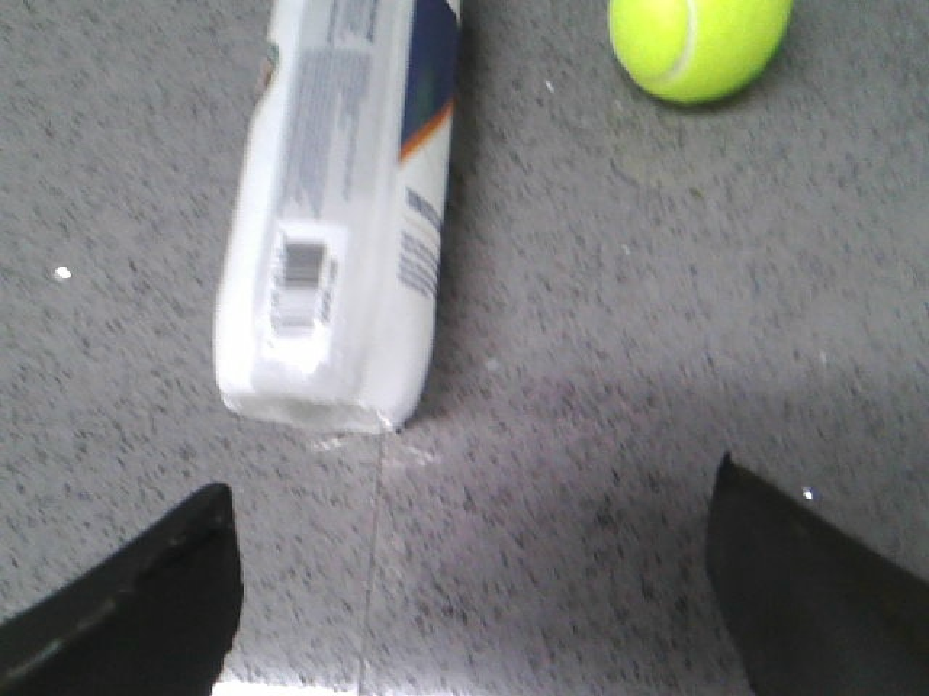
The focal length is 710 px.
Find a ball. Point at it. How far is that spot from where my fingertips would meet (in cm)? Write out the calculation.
Where the fingertips would meet: pixel (478, 527), depth ≈ 11.7 cm
Ball: pixel (691, 51), depth ≈ 26.1 cm
Ahead = object depth − fingertip depth = 26.1 − 11.7 = 14.4 cm
Right of the fingertips ≈ 8.1 cm
Down from the fingertips ≈ -13.3 cm
Total distance = √(ahead² + right² + down²) = √(14.4² + 8.1² + (-13.3)²) = 21.2 cm
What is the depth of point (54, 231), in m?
0.326
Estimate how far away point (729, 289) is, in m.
0.274
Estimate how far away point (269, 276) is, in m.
0.222
